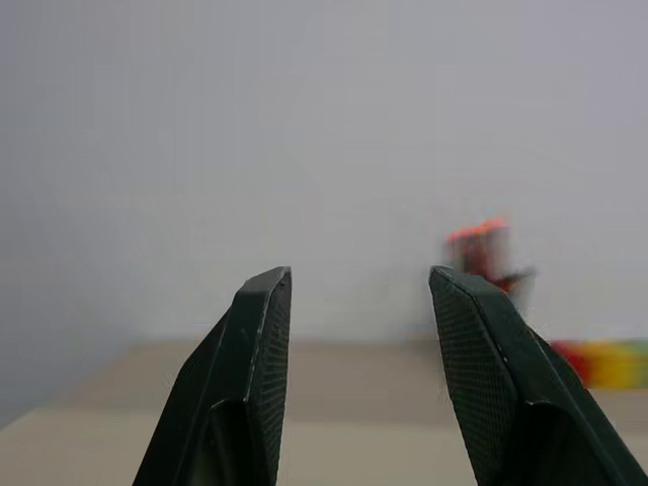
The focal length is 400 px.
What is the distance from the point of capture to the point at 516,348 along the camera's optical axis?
65mm

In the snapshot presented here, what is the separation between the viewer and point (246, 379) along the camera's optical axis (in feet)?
0.204

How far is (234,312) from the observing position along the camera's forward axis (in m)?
0.074

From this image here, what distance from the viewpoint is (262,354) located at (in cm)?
6.9

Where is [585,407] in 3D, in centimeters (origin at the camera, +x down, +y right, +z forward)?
(2.5, 4.0, 6.0)

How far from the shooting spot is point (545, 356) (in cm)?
6.4

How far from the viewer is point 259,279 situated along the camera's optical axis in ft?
0.293

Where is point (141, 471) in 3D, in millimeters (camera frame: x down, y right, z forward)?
(32, -26, 56)

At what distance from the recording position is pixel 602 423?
59 mm

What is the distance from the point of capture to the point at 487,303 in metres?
0.075

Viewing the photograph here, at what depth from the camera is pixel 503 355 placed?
0.064 m
